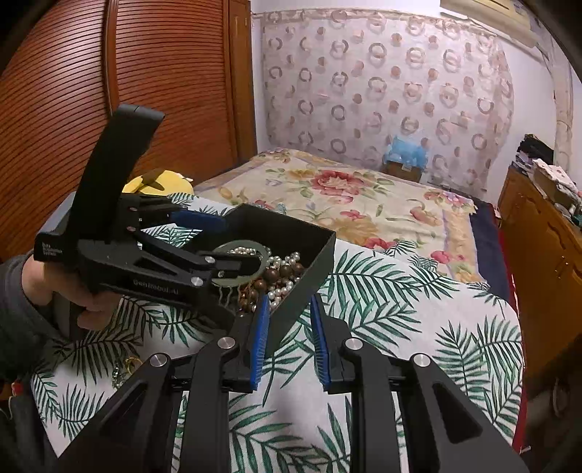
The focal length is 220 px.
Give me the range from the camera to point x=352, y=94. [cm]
155.1cm
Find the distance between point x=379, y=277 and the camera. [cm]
24.5cm
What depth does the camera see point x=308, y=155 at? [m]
1.365m
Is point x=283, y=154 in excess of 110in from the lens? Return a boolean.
false
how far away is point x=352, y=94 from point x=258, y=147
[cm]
115.5cm
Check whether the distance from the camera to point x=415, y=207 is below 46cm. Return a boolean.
false
